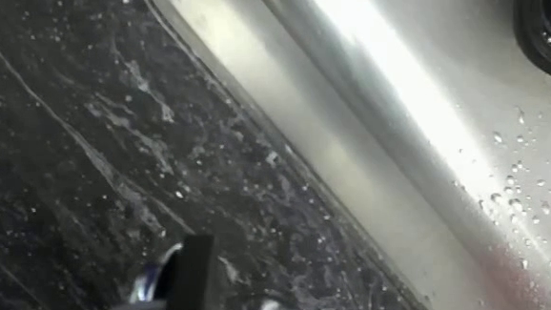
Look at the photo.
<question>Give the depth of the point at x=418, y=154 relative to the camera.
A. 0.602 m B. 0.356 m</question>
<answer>B</answer>
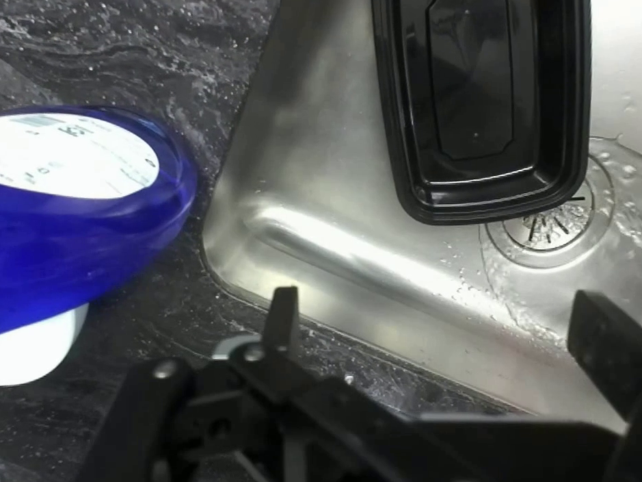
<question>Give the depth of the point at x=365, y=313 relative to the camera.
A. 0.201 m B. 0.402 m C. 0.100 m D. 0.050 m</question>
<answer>B</answer>
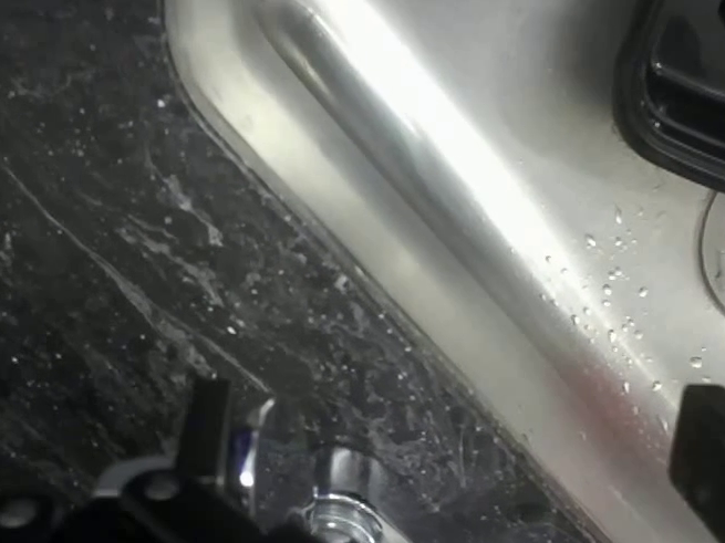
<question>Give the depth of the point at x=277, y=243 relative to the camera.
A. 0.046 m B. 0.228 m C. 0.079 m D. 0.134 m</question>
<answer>B</answer>
